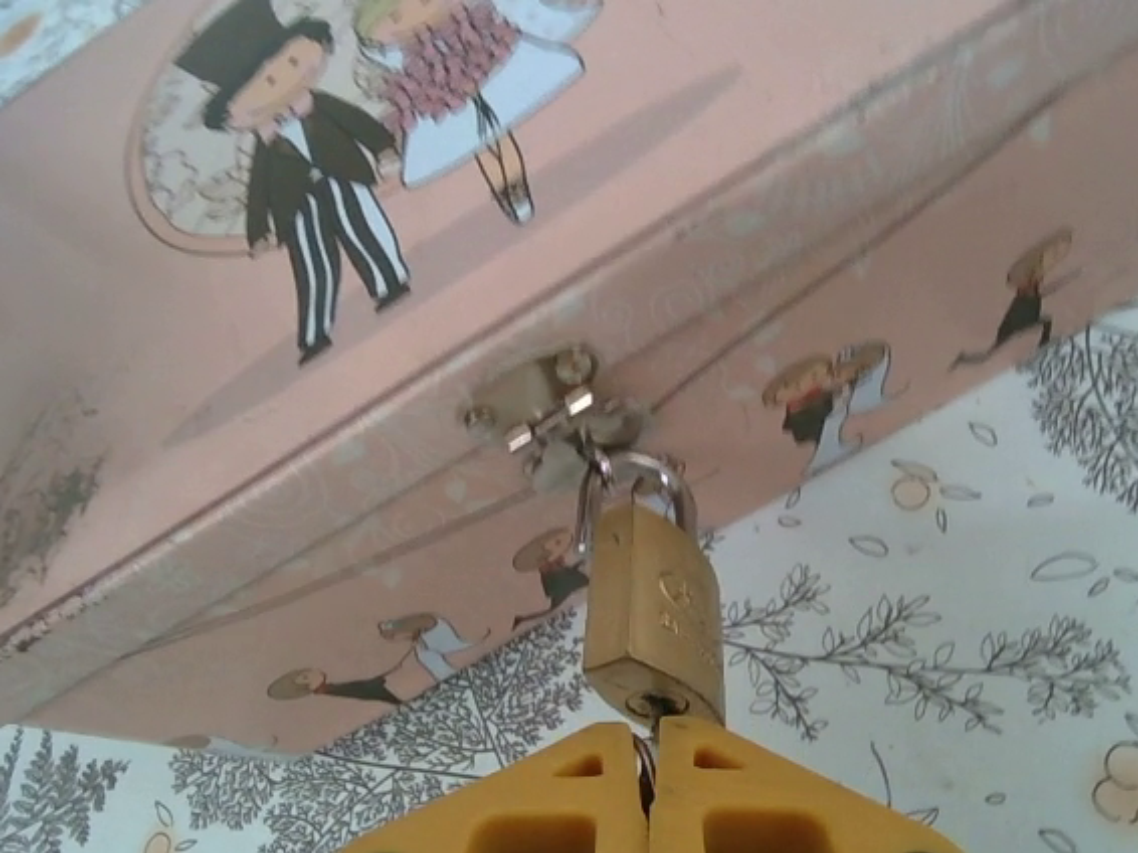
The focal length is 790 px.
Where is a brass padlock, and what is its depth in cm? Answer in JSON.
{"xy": [654, 632], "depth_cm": 9.2}
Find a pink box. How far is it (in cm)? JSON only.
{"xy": [785, 212], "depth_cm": 10.9}
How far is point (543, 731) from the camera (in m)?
0.174
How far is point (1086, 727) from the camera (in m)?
0.137
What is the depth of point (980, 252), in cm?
13.3
